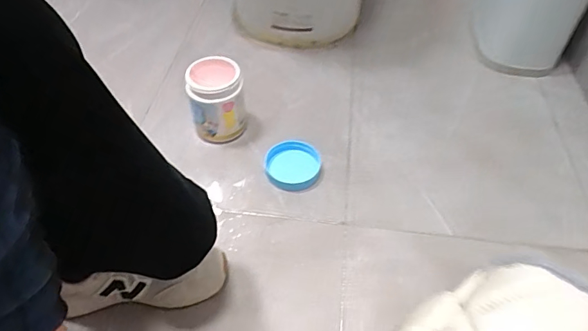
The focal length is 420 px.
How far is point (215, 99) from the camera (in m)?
0.67
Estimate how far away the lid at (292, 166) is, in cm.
70.6
